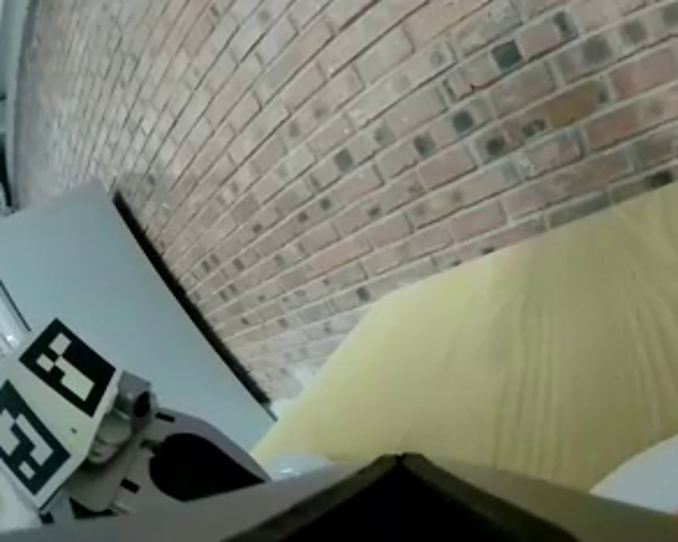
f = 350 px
how much farther the surface at 258,255 is than the surface at 433,302 - 618 millimeters
direct distance the surface at 160,385–the surface at 443,492 - 1373 millimeters
shallower of the surface at 137,499 and the surface at 241,15 - The surface at 137,499
the surface at 443,492 camera range - 78 millimeters
estimated depth of the surface at 591,170 - 480 millimeters
straight-line distance the surface at 591,170 to the surface at 433,302 - 368 millimeters
the surface at 160,385 camera depth - 1211 millimeters
